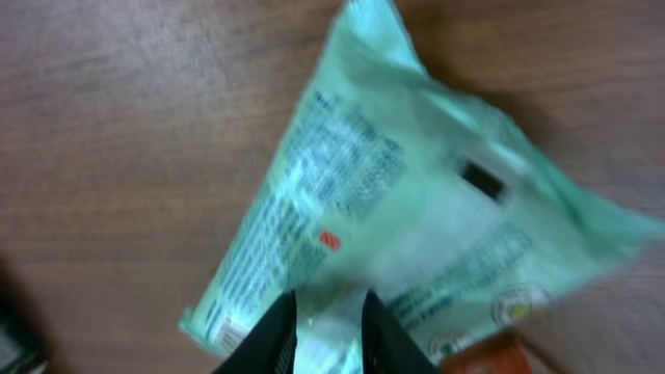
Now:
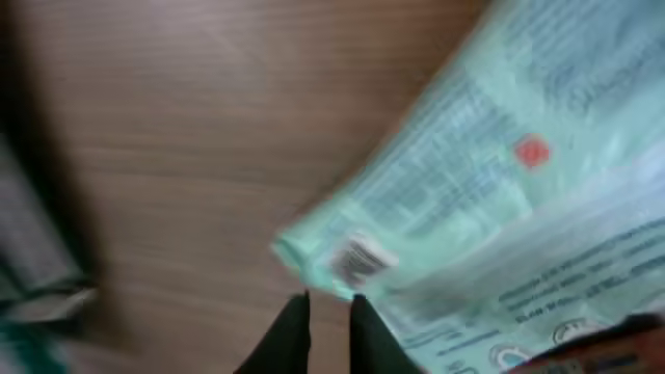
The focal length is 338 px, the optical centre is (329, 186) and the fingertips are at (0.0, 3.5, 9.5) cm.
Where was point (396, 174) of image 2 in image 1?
[242, 265]
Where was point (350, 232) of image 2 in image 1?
[222, 313]
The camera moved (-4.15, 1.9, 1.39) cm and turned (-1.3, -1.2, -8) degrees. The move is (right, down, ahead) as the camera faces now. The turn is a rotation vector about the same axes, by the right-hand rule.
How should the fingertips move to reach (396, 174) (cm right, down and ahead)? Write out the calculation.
Match in image 1: (242, 265)
Lens distortion: small
Without the rotation = (242, 265) rotated by (1.3, 1.2, 8) degrees = (240, 244)
Disparity in x = 240 - 396 = -156 px
Pixels from centre = 240 - 329 = -89 px
Depth = (focal length · move right - pixels from centre · move ahead) / disparity = (338 · (-4.15) - (-89) · 1.39) / (-156) = (-1402.7 - (-123.71)) / (-156) = -1278.99 / (-156) = 8.2 cm
Right of the camera = (x - centre x) · depth / focal length = (396 - 329) · 8.2 / 338 = 1.6 cm
Down from the camera = (y - centre y) · depth / focal length = (174 - 186) · 8.2 / 338 = -0.3 cm
Offset = (right, down, depth) - fingertips = (1.6, -0.3, 8.2) - (0.0, 3.5, 9.5) = (1.6, -3.8, -1.3) cm
Is that point where the fingertips would close? no
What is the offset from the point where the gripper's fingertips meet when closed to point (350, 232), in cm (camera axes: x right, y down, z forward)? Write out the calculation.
Match in image 1: (222, 313)
Lens distortion: small
Without the rotation = (222, 313) rotated by (1.3, 1.2, 8) degrees = (215, 288)
Disparity in x = 215 - 350 = -135 px
Pixels from centre = 215 - 329 = -114 px
Depth = (focal length · move right - pixels from centre · move ahead) / disparity = (338 · (-4.15) - (-114) · 1.39) / (-135) = (-1402.7 - (-158.46)) / (-135) = -1244.24 / (-135) = 9.2 cm
Right of the camera = (x - centre x) · depth / focal length = (350 - 329) · 9.2 / 338 = 0.6 cm
Down from the camera = (y - centre y) · depth / focal length = (232 - 186) · 9.2 / 338 = 1.3 cm
Offset = (right, down, depth) - fingertips = (0.6, 1.3, 9.2) - (0.0, 3.5, 9.5) = (0.6, -2.2, -0.3) cm
Is that point where the fingertips would close? no
